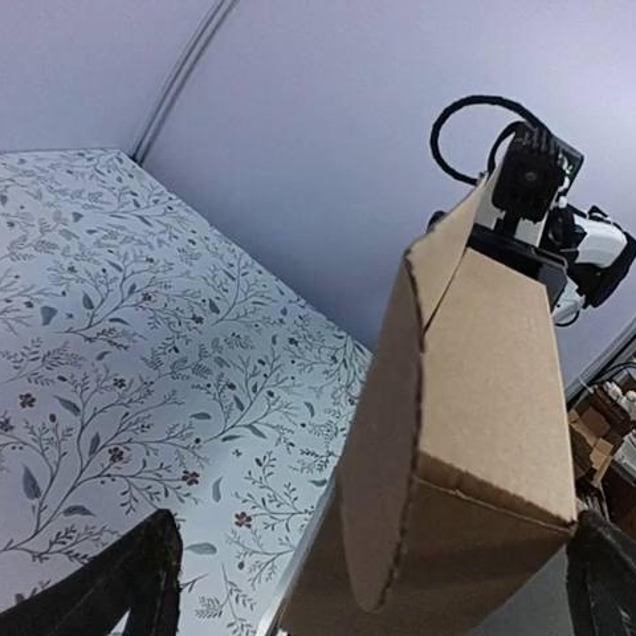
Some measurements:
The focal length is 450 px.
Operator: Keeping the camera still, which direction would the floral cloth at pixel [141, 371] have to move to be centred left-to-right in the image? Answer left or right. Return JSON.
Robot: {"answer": "right"}
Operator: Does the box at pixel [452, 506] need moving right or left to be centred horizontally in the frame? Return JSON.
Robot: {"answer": "left"}
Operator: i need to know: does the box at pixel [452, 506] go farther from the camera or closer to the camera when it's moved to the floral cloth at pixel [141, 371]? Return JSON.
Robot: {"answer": "farther"}
